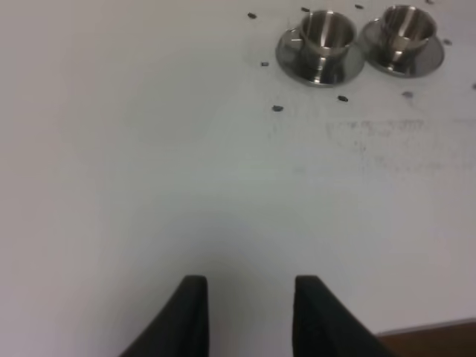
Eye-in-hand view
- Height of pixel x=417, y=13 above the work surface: 0.045 meters
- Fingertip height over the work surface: 0.209 meters
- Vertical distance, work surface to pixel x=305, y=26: 0.036 meters
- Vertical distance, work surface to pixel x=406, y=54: 0.019 meters
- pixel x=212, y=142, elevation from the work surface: 0.000 meters
